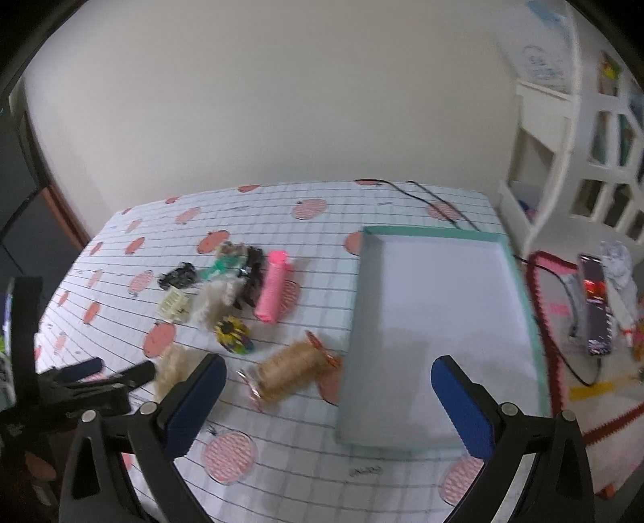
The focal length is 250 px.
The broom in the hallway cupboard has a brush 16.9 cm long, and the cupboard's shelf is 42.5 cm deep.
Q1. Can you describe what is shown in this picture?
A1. Two dark robot grippers reach over a table with a white checked cloth, which holds a pile of small items, a wrapped brown item and a tray, with a white shelf unit to the right.

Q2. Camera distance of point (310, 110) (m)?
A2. 0.470 m.

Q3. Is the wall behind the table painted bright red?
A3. No, the wall is a plain, pale beige colour.

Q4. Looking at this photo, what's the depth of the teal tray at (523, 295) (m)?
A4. 0.255 m.

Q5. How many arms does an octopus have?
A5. An octopus has eight arms.

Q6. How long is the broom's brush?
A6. 16.9 cm

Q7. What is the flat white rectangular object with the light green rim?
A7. It is a shallow tray.

